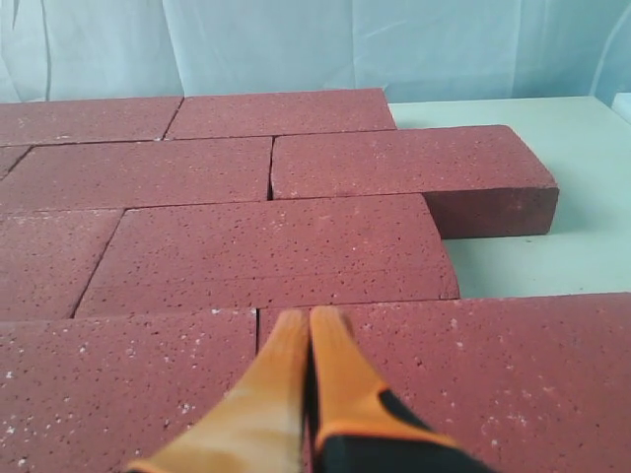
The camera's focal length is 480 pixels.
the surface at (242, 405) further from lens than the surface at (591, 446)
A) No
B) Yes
A)
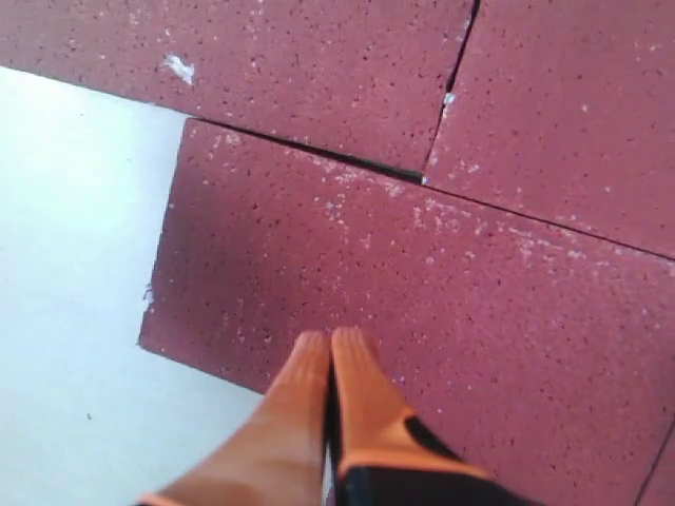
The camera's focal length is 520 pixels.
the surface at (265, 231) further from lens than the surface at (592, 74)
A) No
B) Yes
B)
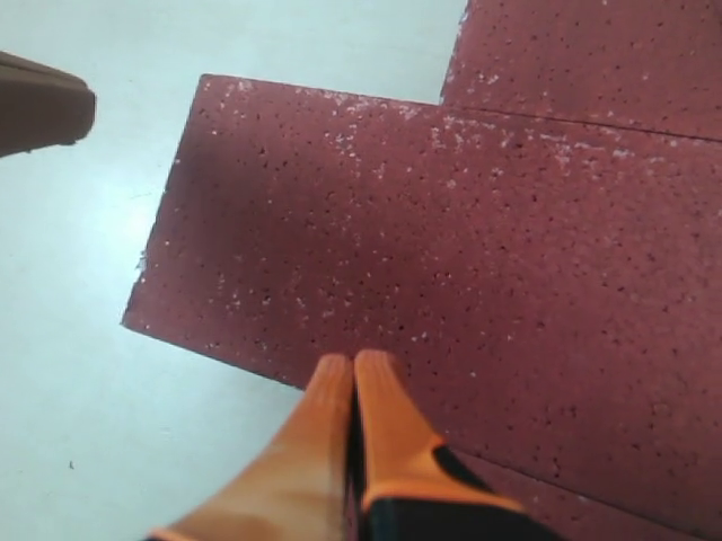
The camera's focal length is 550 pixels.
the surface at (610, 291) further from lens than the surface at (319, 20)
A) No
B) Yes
A)
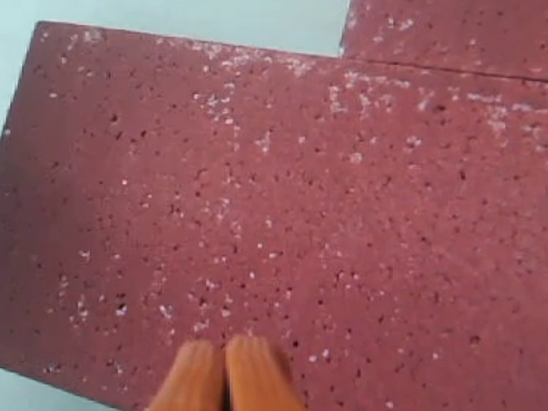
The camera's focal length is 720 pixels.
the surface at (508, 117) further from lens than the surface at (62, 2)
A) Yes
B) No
B)
